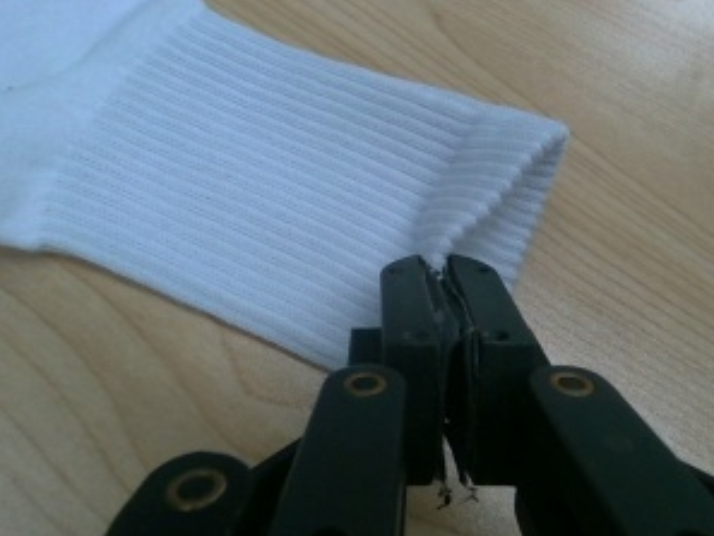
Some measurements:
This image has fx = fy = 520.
(1) Can you tell how far the surface at <520, 68> is from the camera?
Solution: The photo places the surface at <520, 68> at a depth of 140 mm.
(2) Which is farther out, the surface at <501, 431> or the ribbed cuff at <277, 198>?
Solution: In this photo, of the surface at <501, 431> and the ribbed cuff at <277, 198>, the more distant one is the ribbed cuff at <277, 198>.
(3) How far into the scene is the surface at <94, 467>, counting from the camera?
Solution: The scene depth at the surface at <94, 467> is 109 mm.
(4) What's the distance from my viewpoint to the surface at <152, 325>?
Solution: The range from the camera to the surface at <152, 325> is 118 mm.
(5) Camera-to-surface at <25, 373> range?
Solution: The range from the camera to the surface at <25, 373> is 115 mm.
(6) Give me the range from the camera to the surface at <49, 174>.
Solution: The z-distance from the camera to the surface at <49, 174> is 127 mm.
(7) Does the surface at <313, 179> sit beyond the 60 mm mark from the camera? Reply YES or NO.
Solution: YES
(8) distance from the surface at <520, 68> to the ribbed cuff at <277, 198>?
Solution: The surface at <520, 68> and the ribbed cuff at <277, 198> sit about 75 mm from each other.
